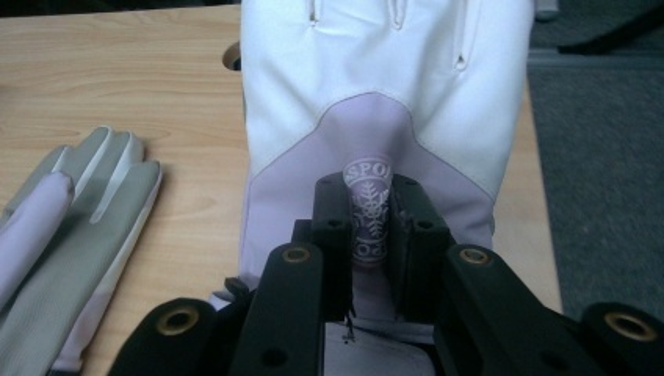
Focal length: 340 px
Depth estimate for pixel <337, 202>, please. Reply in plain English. About 8.7 cm from the camera.
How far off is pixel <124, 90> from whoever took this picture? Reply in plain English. It's about 34.2 cm away.
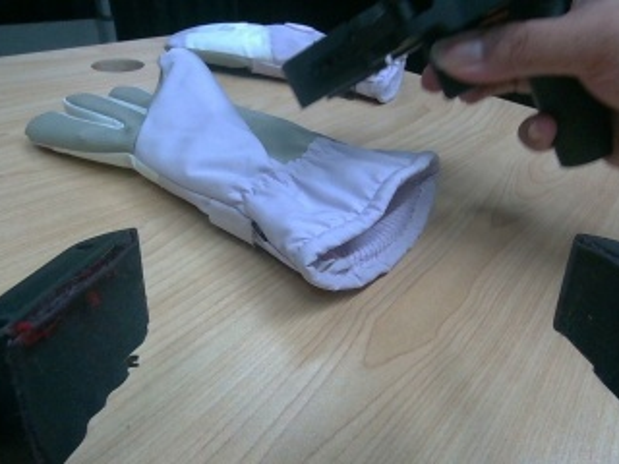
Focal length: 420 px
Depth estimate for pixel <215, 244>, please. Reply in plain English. About 20.6 cm from the camera.
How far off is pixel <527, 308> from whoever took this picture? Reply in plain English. It's about 18.7 cm away.
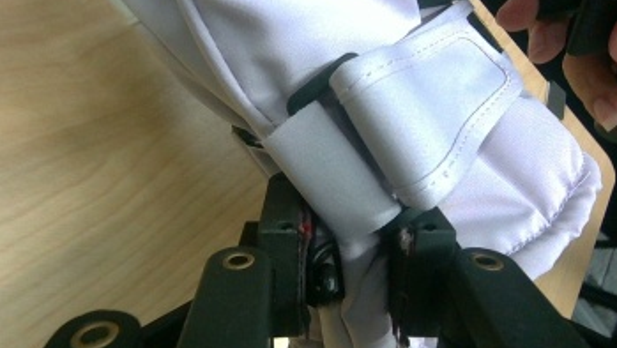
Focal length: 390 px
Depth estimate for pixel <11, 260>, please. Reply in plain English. About 13.7 cm from the camera.
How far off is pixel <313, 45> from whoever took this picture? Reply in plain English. It's about 8.0 cm away.
